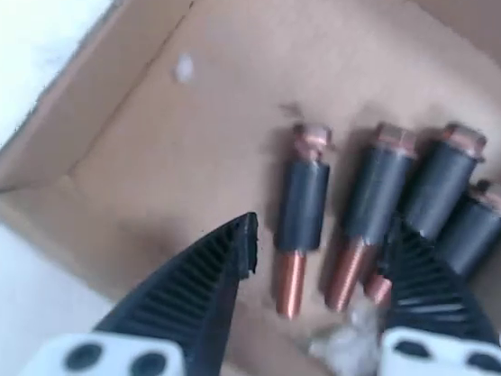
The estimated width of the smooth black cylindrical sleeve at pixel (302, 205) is 0.7 inches.
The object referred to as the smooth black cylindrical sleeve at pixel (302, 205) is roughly 1.4 inches long.
